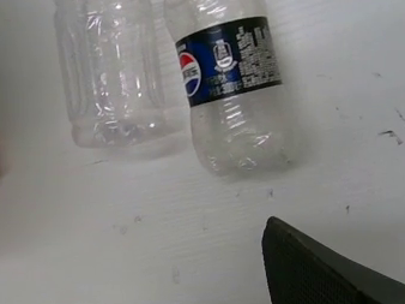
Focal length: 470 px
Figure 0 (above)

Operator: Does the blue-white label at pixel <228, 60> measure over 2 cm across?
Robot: yes
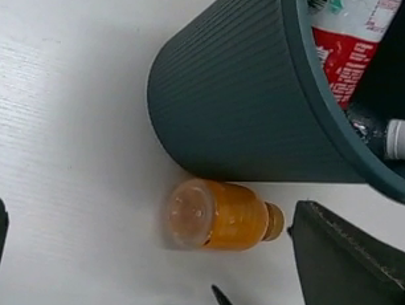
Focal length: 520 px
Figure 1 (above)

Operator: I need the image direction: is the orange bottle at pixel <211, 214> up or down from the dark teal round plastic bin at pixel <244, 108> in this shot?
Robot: down
